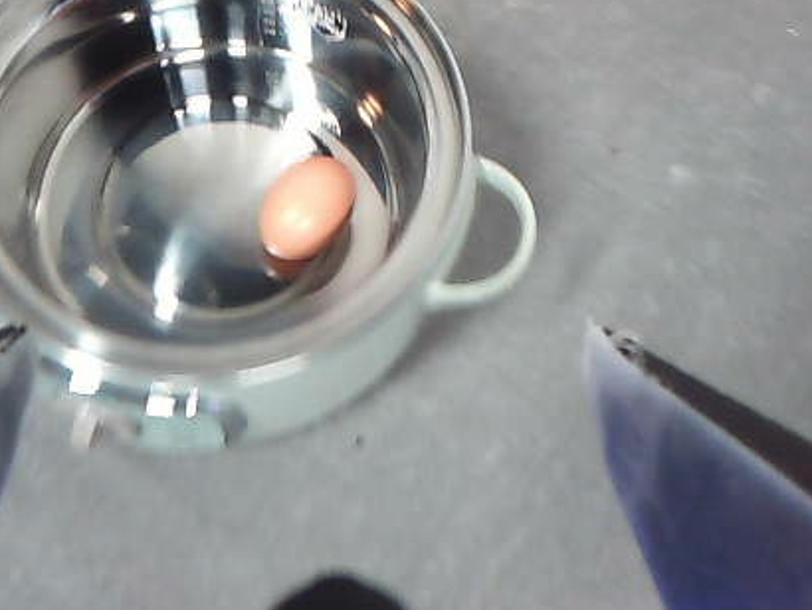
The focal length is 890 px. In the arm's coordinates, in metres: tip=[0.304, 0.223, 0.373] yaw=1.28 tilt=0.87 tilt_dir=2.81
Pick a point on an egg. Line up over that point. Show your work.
Egg: pixel (307, 203)
Going straight down, the gripper lands at: (281, 568)
Offset right in the image ≈ 0.007 m
Offset up in the image ≈ 0.165 m
Image right, in the arm's axes = (cos(yaw), sin(yaw)) = (cos(1.28), sin(1.28)) = (0.287, 0.958)
Image up, in the arm's axes = (-sin(yaw), cos(yaw)) = (-0.958, 0.287)
Move = offset right × image right + offset up × image up = 0.007 × (0.287, 0.958) + 0.165 × (-0.958, 0.287) = (-0.156, 0.054) m
New position = tip + move = (0.304, 0.223) + (-0.156, 0.054) = (0.148, 0.277) m
Distance to move = √((-0.156)² + 0.054²) = 0.165 m
Lined up before the move (within 0.02 m)? 0.165 ≥ 0.02, so no
